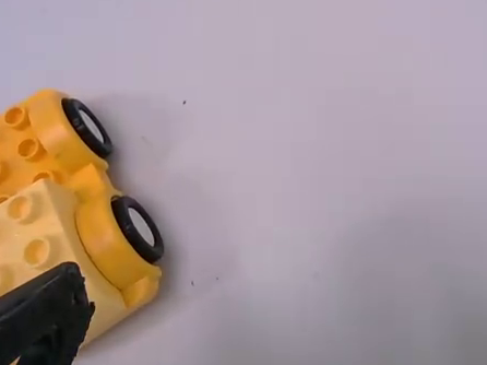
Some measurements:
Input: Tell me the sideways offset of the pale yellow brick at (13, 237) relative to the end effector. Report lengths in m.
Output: Left 0.087 metres
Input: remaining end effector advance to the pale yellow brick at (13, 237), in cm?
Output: 3.3 centimetres
